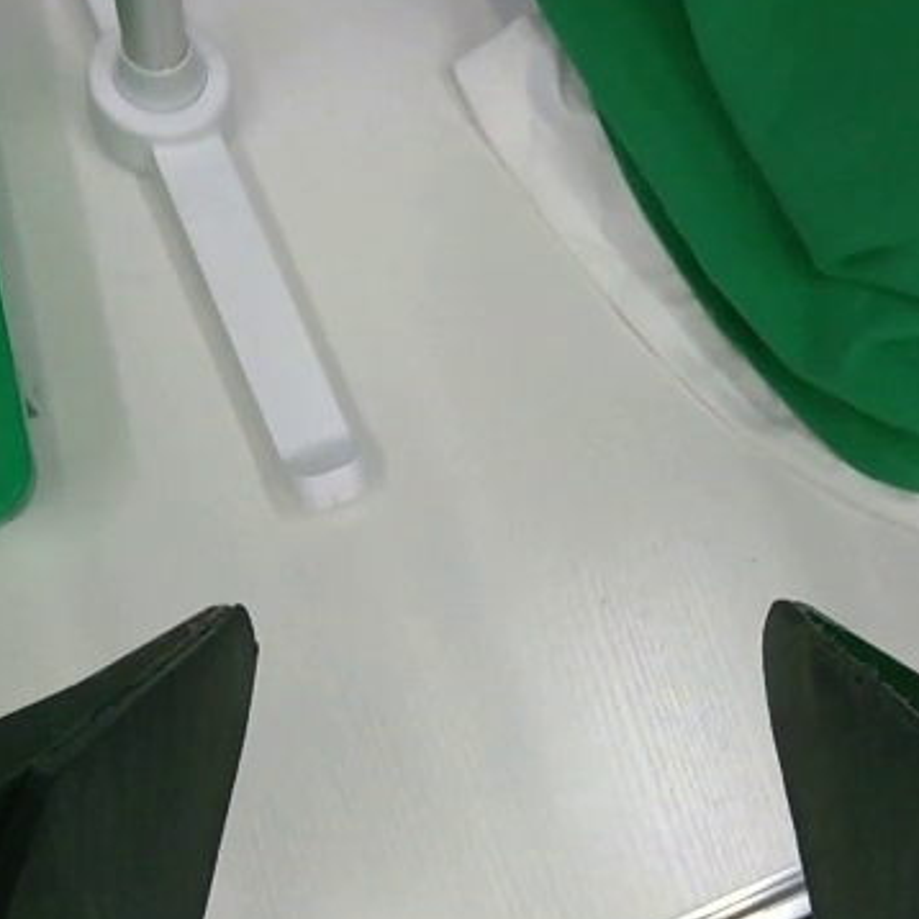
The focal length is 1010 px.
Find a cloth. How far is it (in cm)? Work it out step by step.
Position in the image: (522, 88)
Edge pixels: (480, 47), (865, 512)
Size in pixels = sqrt((865 - 480)**2 + (512 - 47)**2) = 604 px
Physical size ~ 26.8 cm
Distance = focal length * physical size / size in pixels = 1010 * 26.8 / 604 = 44.8 cm
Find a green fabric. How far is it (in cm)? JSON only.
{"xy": [881, 101], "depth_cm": 34.1}
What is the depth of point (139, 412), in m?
0.393
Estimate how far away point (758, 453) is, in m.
0.443
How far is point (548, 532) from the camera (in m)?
0.415
